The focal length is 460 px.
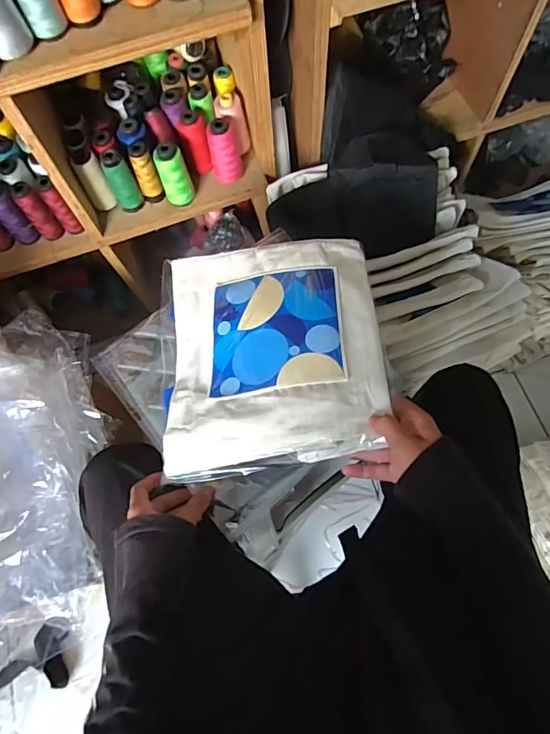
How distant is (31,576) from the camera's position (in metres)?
0.58

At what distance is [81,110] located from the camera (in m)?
0.80

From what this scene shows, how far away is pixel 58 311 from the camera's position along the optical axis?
43.99 inches

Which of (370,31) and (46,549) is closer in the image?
(46,549)

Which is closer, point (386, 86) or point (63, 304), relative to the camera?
point (386, 86)

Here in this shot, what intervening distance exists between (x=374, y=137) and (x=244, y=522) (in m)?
0.65

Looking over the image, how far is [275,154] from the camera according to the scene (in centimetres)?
85.3

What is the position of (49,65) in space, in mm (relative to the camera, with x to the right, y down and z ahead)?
(-269, -359, 548)

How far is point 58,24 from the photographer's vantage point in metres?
0.55

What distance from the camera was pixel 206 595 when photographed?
1.492 ft

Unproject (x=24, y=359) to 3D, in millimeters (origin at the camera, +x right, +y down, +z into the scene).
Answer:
(-393, -11, 727)

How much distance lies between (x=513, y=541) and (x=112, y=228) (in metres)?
0.79

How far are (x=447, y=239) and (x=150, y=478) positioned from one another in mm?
595

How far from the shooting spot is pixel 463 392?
2.057 ft

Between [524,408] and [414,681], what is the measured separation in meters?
0.82

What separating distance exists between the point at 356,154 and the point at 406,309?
271mm

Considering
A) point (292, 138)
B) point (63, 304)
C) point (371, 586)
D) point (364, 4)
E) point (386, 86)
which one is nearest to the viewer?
point (371, 586)

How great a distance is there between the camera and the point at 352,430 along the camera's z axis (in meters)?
0.44

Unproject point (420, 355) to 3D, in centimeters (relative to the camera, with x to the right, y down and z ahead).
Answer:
(25.0, -2.0, 79.3)

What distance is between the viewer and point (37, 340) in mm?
748

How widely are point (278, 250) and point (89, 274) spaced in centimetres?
64.5

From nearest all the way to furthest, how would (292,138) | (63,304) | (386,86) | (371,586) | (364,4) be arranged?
(371,586), (364,4), (386,86), (292,138), (63,304)

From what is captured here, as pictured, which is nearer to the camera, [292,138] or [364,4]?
[364,4]
